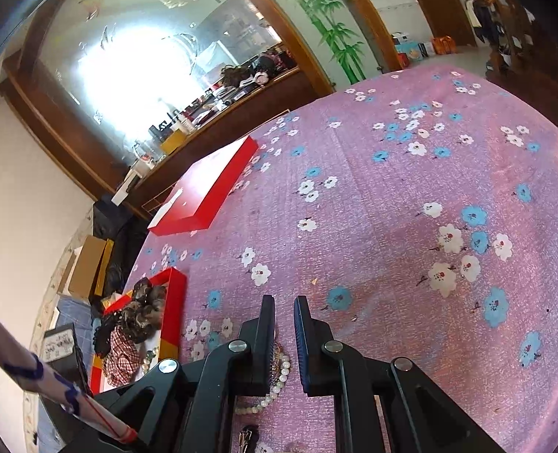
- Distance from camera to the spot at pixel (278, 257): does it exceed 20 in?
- No
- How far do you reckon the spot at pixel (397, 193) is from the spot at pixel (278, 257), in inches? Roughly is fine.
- 6 in
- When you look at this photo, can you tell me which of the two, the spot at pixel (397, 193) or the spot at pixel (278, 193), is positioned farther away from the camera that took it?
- The spot at pixel (278, 193)
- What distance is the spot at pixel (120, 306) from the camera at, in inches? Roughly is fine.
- 14 in
